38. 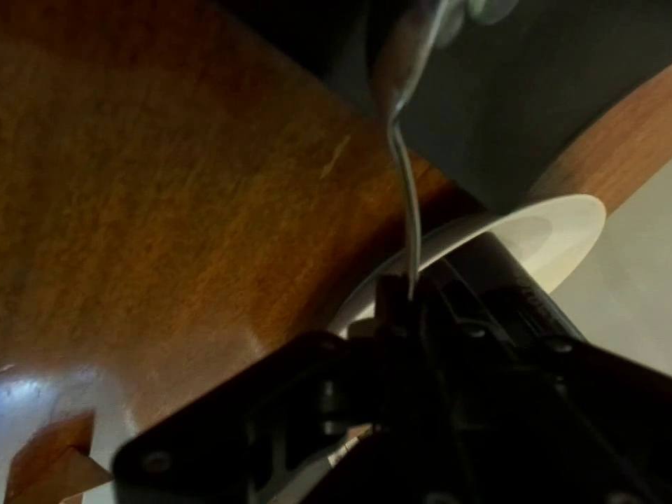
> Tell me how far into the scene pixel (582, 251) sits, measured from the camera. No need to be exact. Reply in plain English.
Roughly 0.34 metres.
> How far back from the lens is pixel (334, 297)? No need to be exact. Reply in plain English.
That's 0.28 metres.
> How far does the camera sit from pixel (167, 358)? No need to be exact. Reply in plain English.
Maybe 0.24 metres.
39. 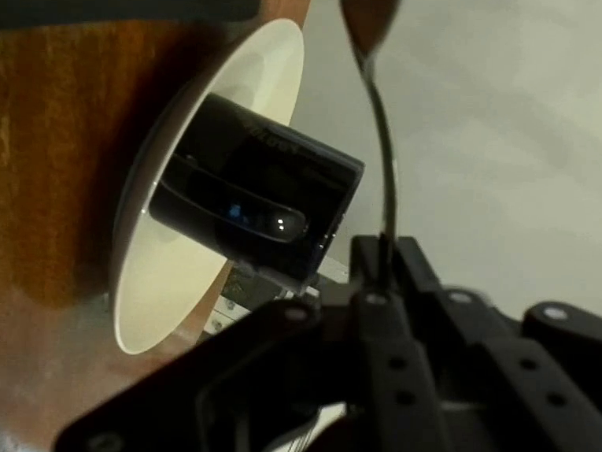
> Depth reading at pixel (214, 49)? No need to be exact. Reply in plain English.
0.31 metres from the camera.
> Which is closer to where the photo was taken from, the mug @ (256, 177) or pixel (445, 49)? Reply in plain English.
The mug @ (256, 177) is in front.
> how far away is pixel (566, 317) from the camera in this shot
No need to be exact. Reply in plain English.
Estimated at 0.12 metres.
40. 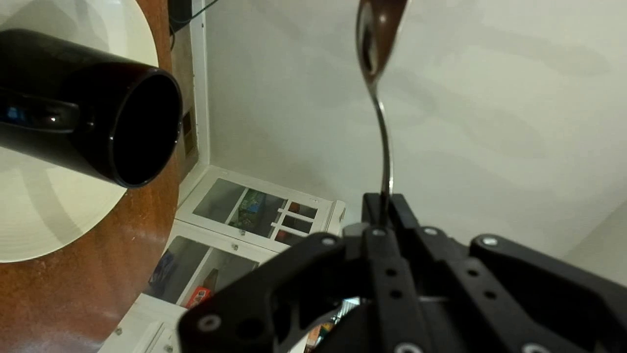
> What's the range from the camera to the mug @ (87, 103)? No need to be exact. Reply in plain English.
Looks like 0.20 metres.
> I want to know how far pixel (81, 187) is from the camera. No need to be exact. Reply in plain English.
0.32 metres.
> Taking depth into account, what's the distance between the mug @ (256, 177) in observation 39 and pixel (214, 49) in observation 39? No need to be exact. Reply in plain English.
My estimate is 0.08 metres.
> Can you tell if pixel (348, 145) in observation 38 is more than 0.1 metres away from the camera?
Yes.
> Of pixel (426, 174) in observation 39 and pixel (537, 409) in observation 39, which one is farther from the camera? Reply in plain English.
Pixel (426, 174) in observation 39, it's more distant.
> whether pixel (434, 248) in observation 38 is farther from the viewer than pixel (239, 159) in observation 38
Yes.
